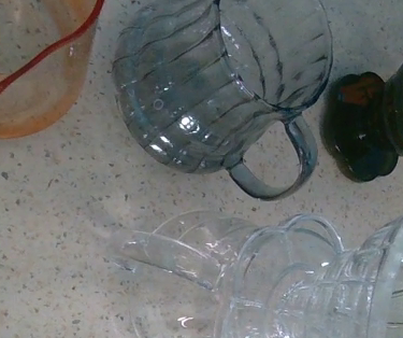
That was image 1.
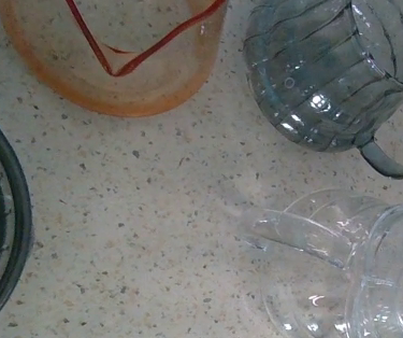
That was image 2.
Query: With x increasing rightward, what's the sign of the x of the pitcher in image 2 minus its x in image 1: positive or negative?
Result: positive
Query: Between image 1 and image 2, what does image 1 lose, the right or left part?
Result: left
